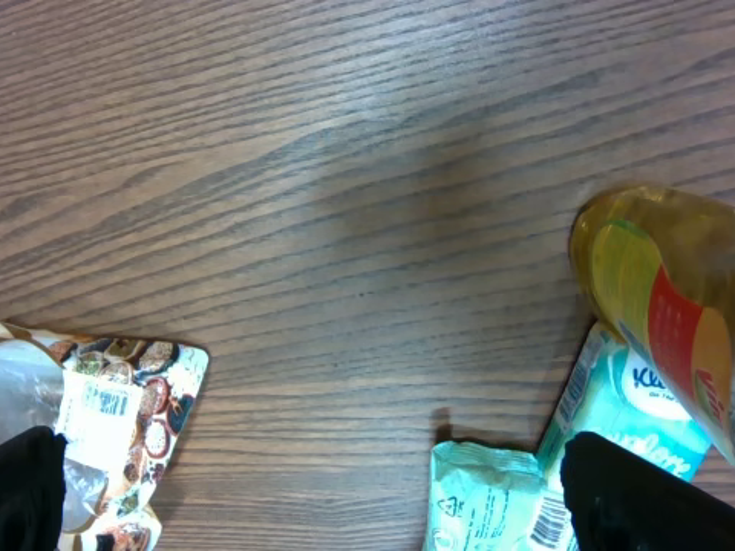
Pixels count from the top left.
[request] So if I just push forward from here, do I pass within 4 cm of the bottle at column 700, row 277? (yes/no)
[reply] no
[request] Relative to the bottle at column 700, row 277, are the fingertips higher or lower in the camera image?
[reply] lower
